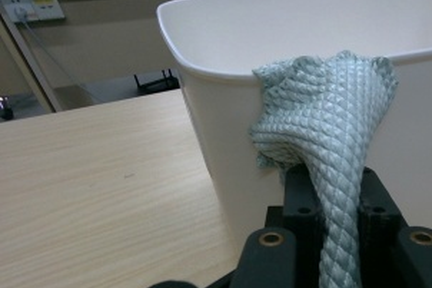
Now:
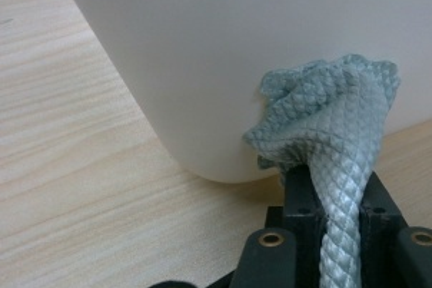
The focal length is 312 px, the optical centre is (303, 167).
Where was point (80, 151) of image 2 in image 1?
[179, 268]
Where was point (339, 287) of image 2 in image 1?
moved
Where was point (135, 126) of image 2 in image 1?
[215, 250]
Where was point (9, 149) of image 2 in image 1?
[133, 266]
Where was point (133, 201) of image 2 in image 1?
out of view
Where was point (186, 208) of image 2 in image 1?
out of view
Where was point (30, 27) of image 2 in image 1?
[145, 179]
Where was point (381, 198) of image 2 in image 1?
on the gripper
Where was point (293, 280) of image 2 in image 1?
on the gripper
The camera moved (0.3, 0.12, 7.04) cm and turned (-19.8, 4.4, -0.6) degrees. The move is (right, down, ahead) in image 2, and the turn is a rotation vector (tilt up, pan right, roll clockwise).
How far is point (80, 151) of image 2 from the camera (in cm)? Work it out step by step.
Match in image 1: (179, 268)
Lens distortion: small
Corrected for the turn = (179, 268) rotated by (19.8, -4.4, 0.6) degrees = (157, 157)
Disparity in x = 157 − 80 = 77 px
Pixels from centre = 157 − 303 = -146 px
Depth = (focal length × move right − pixels from centre × move ahead) ÷ disparity = (312 × 0.3 − (-146) × 7.04) ÷ 77 = (93.6 − (-1027.84)) ÷ 77 = 1121.44 ÷ 77 = 14.6 cm
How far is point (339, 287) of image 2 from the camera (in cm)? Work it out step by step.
Match in image 1: it moved, so can't triangulate
Depth by eye ≈ 7.6 cm
